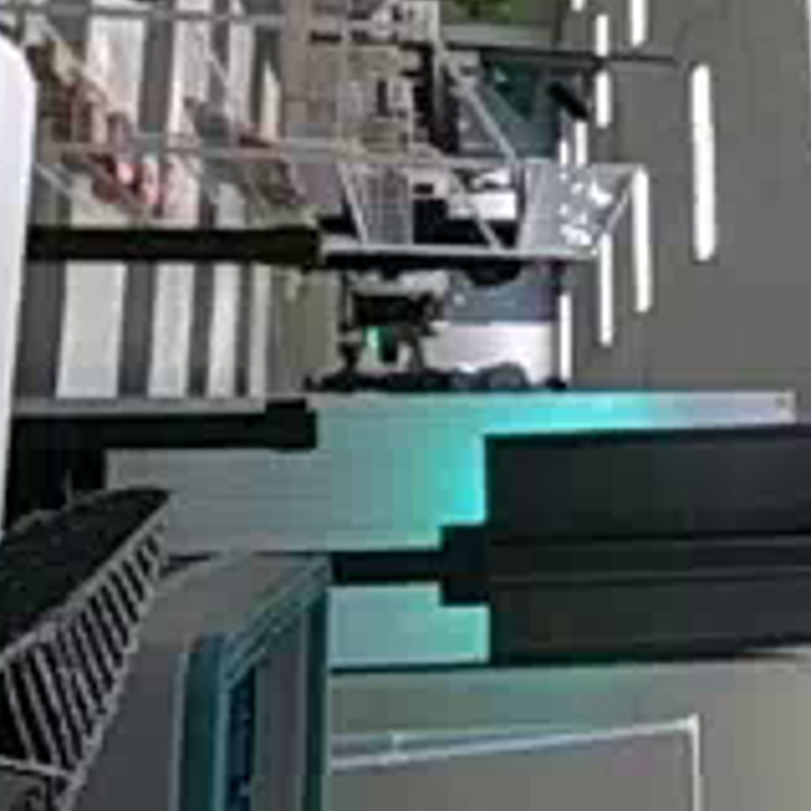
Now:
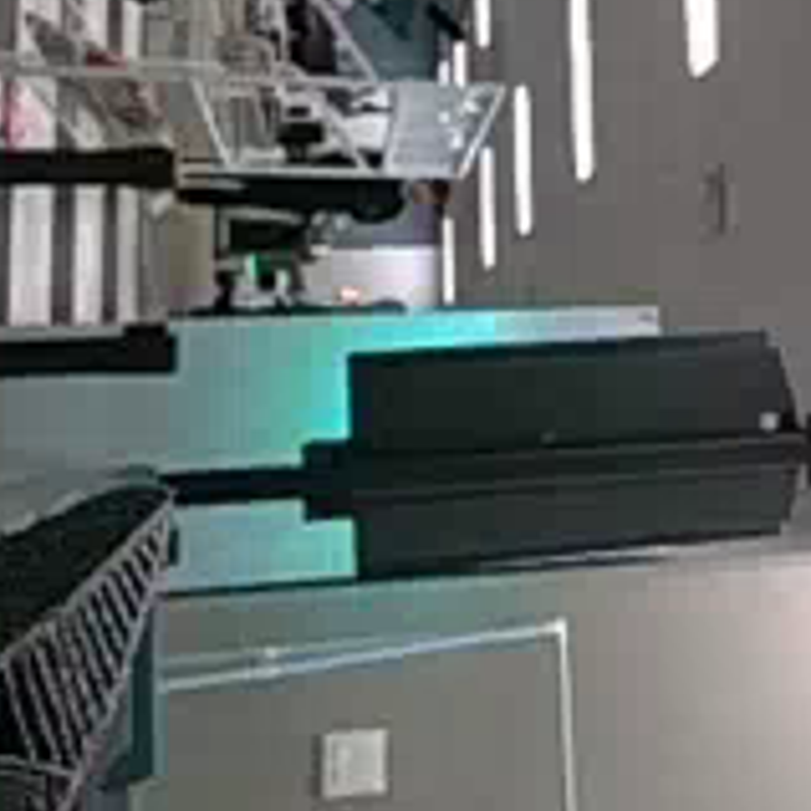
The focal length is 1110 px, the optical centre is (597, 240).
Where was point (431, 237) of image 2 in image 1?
[548, 314]
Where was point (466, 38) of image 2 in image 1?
[587, 117]
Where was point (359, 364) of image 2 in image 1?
[496, 446]
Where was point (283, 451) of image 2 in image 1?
[422, 533]
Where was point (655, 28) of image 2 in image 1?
[779, 108]
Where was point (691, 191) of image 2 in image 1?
out of view
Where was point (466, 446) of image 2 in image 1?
[605, 533]
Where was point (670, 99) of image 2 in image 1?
[795, 180]
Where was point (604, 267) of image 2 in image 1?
[726, 347]
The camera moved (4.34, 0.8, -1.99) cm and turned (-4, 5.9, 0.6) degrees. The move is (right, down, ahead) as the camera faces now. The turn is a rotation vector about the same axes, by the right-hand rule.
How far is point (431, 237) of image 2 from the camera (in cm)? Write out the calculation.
Match in image 1: (548, 314)
Lens distortion: small
With the camera's turn undone = (548, 314) rotated by (4, -5.9, -0.6) degrees = (433, 238)
Disparity in x = 433 - 431 = 2 px, too small to triangulate
Depth ≈ 710.2 cm
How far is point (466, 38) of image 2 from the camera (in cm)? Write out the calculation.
Match in image 1: (587, 117)
Lens distortion: small
With the camera's turn undone = (587, 117) rotated by (4, -5.9, -0.6) degrees = (470, 37)
Disparity in x = 470 - 466 = 4 px, too small to triangulate
Depth ≈ 715.8 cm
